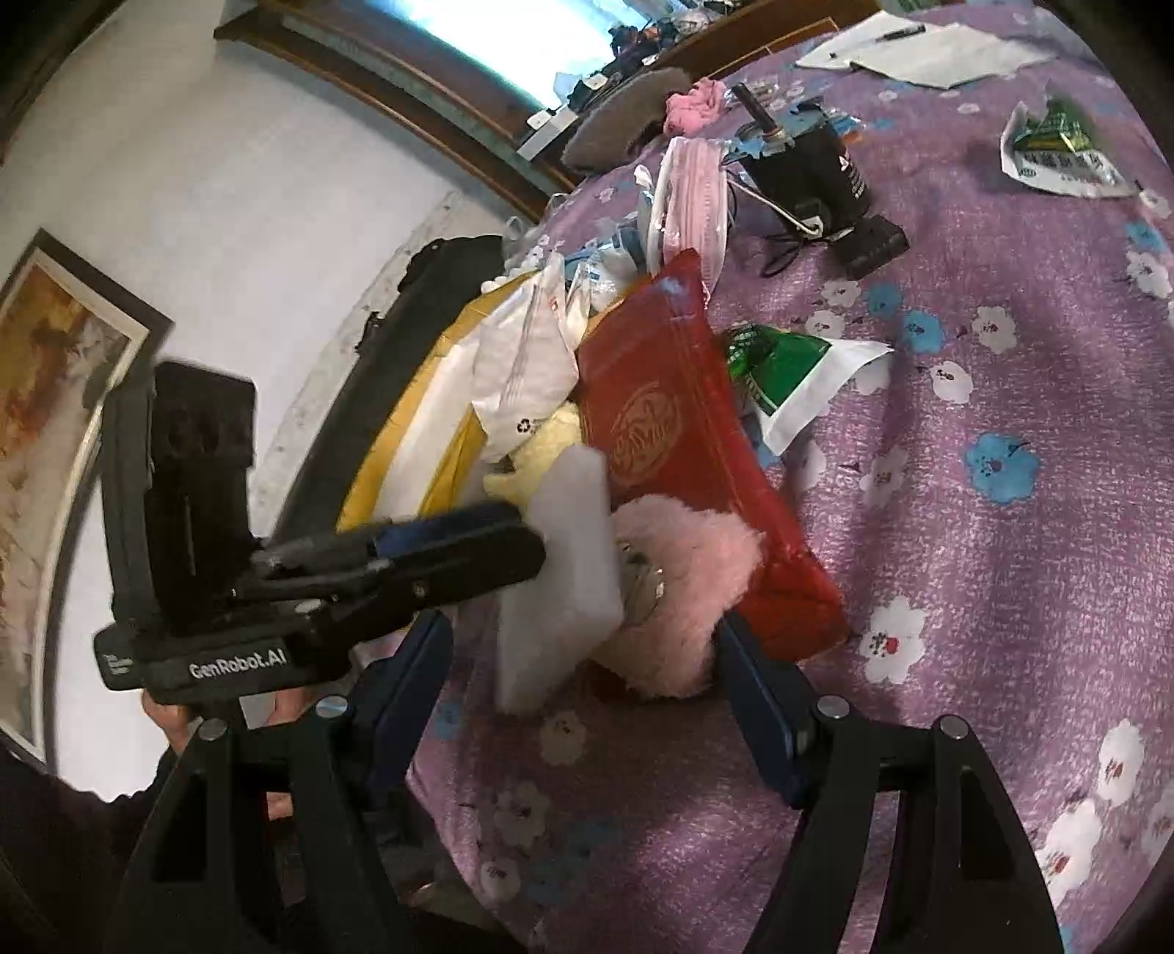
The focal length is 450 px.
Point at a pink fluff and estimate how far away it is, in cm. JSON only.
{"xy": [682, 587], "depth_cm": 11.1}
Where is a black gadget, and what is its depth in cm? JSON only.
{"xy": [815, 175], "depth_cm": 15.0}
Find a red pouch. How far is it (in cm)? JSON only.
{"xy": [682, 456], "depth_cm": 14.1}
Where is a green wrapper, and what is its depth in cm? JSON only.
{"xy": [785, 366], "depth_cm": 13.0}
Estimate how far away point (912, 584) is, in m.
0.092
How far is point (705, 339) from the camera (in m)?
0.151
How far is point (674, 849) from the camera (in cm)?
9.6
